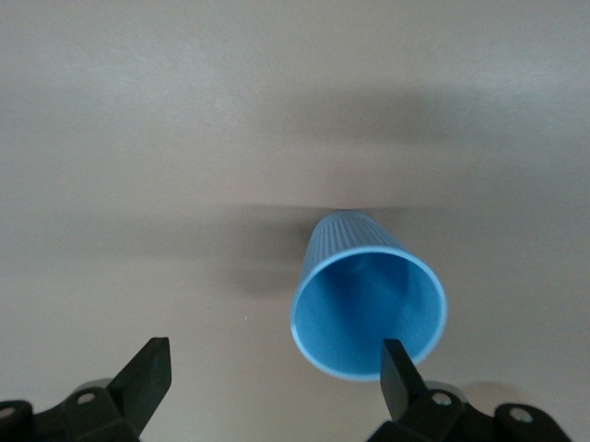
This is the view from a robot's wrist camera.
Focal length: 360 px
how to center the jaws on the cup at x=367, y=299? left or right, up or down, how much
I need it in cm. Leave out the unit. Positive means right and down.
[+6.0, +0.0]
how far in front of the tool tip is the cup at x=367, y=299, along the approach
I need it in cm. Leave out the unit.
9.3
